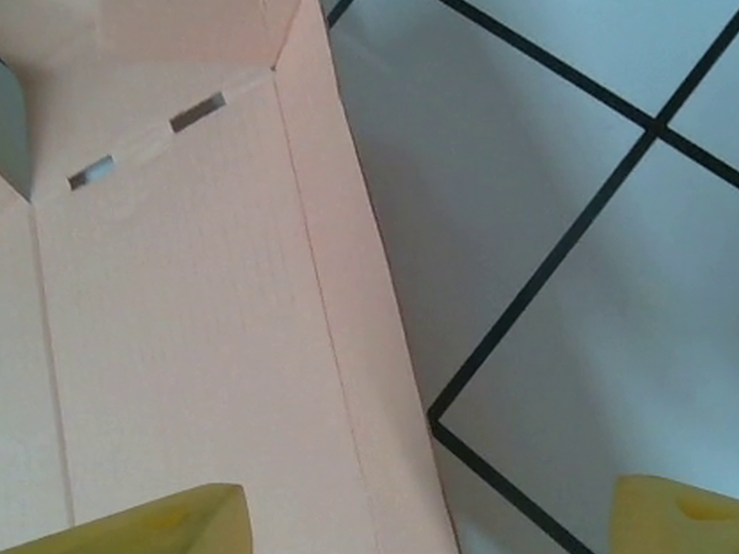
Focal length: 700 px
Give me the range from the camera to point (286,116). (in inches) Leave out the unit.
8.2
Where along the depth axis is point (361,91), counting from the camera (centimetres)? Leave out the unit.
21.0
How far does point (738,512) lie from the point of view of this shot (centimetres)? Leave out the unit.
7.5
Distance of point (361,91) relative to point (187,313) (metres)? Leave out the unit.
0.084
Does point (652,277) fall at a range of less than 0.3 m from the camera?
yes
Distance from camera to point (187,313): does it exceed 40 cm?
no
